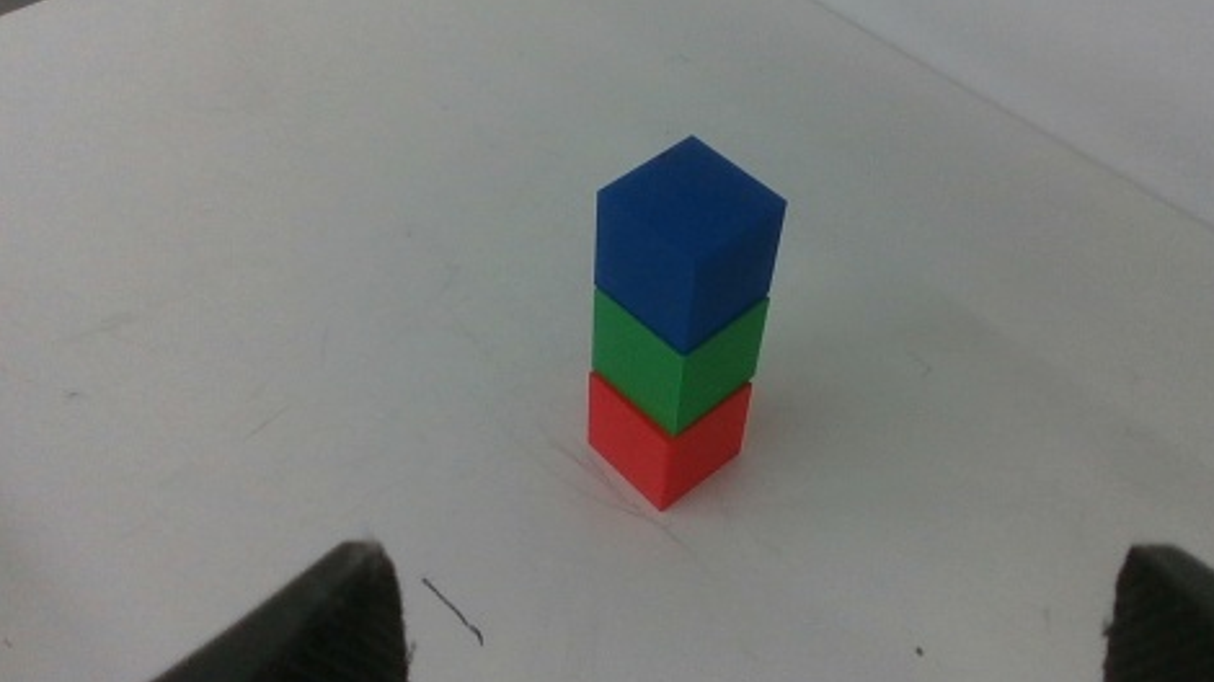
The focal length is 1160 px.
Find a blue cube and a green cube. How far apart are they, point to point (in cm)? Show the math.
Blue cube: at (690, 218), depth ≈ 41.7 cm
Green cube: at (675, 383), depth ≈ 45.1 cm
Offset across the image ≈ 6.1 cm
Depth offset = 45.1 - 41.7 = 3.4 cm
Straight-line distance = sqrt(offset across the image^2 + depth offset^2) = sqrt(6.1^2 + 3.4^2) = 7.0 cm
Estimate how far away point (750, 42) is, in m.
0.75
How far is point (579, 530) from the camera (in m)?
0.49
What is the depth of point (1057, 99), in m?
0.71
